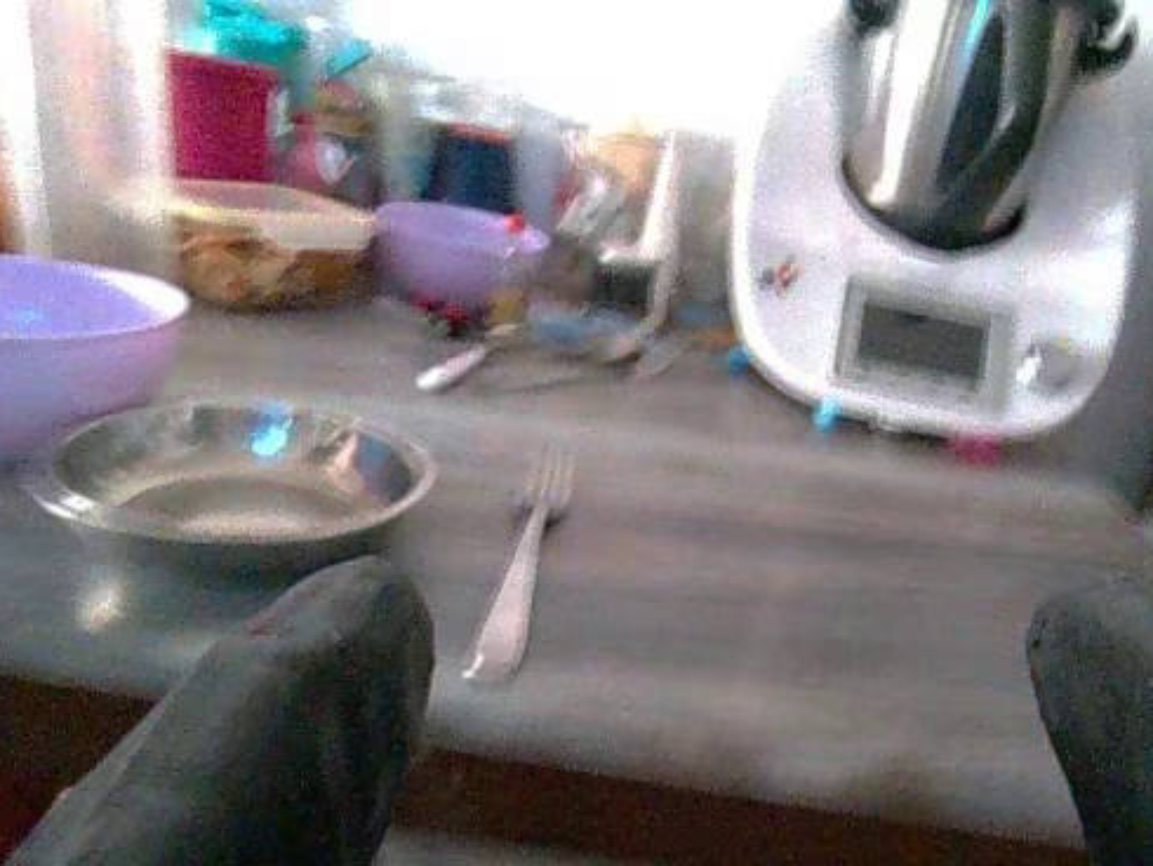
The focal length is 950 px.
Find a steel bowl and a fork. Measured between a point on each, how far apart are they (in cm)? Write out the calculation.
Steel bowl: pixel (231, 474), depth ≈ 39.7 cm
Fork: pixel (516, 568), depth ≈ 37.9 cm
Gap across the image ≈ 12.8 cm
Depth gap = 39.7 − 37.9 = 1.8 cm
Straight-line distance = √(gap across the image² + depth gap²) = √(12.8² + 1.8²) = 12.9 cm
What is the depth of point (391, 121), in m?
0.832
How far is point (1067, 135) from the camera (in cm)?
70.9
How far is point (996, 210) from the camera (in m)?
0.670
